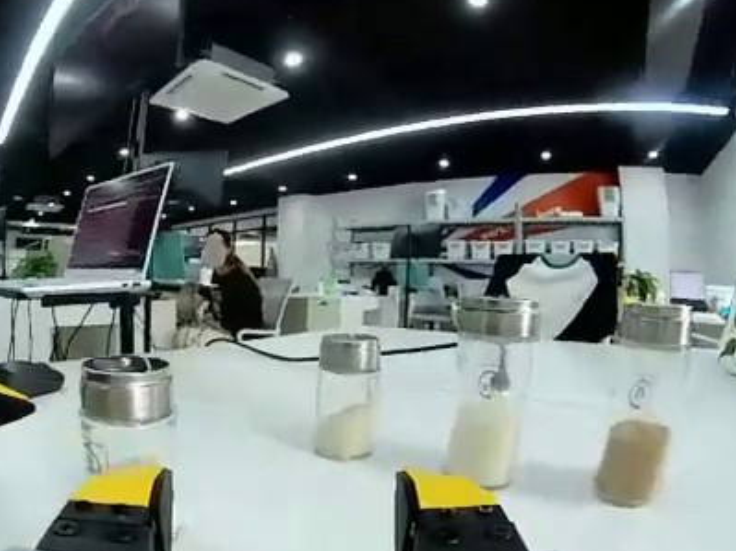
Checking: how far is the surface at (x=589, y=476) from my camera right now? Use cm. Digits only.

22.3

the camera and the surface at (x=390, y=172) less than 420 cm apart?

No

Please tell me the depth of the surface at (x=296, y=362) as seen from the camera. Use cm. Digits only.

60.3

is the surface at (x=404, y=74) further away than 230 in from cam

No

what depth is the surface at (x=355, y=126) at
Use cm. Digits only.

469.6

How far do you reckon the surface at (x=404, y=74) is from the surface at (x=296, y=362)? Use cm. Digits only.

374.3

